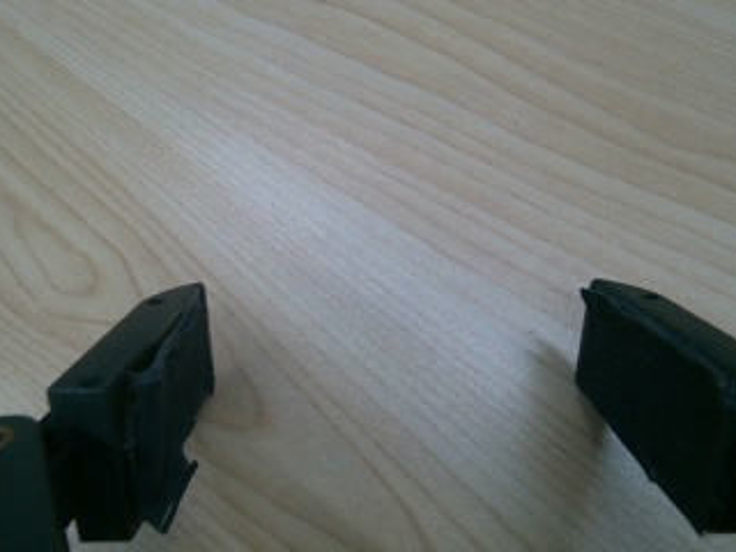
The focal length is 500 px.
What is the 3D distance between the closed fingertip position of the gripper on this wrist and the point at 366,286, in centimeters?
0.7

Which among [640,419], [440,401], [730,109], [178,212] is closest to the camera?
[640,419]

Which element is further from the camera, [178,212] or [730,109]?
[730,109]

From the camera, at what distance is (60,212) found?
123mm

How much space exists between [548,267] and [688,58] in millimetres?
95

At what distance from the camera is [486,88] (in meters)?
0.148

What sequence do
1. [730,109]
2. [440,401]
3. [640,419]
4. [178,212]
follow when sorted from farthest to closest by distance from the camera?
[730,109] > [178,212] > [440,401] > [640,419]

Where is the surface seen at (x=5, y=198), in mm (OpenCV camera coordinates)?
(-93, -20, 124)

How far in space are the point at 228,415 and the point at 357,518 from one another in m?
0.032

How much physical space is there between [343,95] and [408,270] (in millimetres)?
61

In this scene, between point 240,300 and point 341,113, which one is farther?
point 341,113

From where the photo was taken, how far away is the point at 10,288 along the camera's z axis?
11.2 cm

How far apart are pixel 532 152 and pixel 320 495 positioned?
3.97 inches

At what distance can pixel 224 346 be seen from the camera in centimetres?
10.7

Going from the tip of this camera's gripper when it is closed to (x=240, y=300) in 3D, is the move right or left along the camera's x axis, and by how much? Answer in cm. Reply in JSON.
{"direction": "left", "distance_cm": 3.4}

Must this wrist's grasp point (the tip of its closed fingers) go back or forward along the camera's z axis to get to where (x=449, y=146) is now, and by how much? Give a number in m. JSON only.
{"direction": "forward", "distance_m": 0.024}

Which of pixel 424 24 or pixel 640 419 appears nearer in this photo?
pixel 640 419

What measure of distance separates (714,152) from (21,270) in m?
0.179

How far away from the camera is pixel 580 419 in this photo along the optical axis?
3.99 inches

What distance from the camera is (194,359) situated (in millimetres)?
80

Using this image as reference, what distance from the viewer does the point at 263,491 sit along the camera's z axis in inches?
3.65

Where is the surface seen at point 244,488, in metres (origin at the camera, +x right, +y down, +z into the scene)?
(-0.023, 0.040, 0.093)

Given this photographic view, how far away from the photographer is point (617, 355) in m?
0.079

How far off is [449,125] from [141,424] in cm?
11.1

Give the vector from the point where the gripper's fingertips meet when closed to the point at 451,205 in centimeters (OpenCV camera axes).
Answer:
(1.6, -2.4, 1.4)

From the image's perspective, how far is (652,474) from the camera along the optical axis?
0.072 m

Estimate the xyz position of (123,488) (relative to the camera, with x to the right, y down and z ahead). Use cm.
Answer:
(-3.0, 2.6, 6.0)
